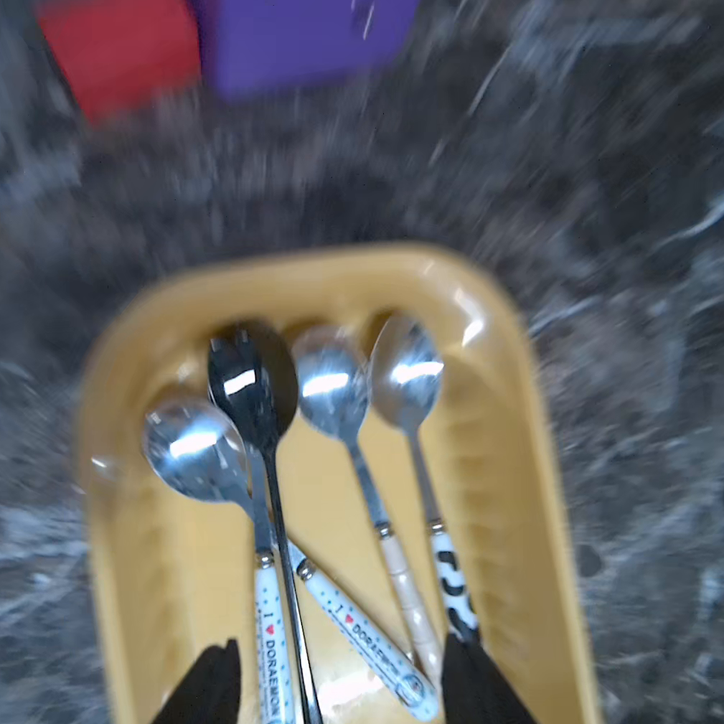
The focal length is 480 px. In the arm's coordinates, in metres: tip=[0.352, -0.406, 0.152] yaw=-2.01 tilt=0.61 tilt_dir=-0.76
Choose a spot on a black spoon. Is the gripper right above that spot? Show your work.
Black spoon: pixel (280, 546)
Spot straight below the gripper: (273, 541)
Offset right in the picture ≈ 0.004 m
Offset up in the picture ≈ -0.003 m
Picture right, in the arm's axes = (cos(yaw), sin(yaw)) = (cos(-2.01), sin(-2.01)) = (-0.425, -0.905)
Picture up, in the arm's axes = (-sin(yaw), cos(yaw)) = (0.905, -0.425)
Move = offset right * picture right + offset up * picture up = 0.004 * (-0.425, -0.905) + (-0.003) * (0.905, -0.425) = (-0.004, -0.002) m
Target = tip + move = (0.352, -0.406) + (-0.004, -0.002) = (0.348, -0.408) m
Distance to move = sqrt((-0.004)^2 + (-0.002)^2) = 0.004 m
Lined up (within 0.02 m)? 0.004 < 0.02, so yes
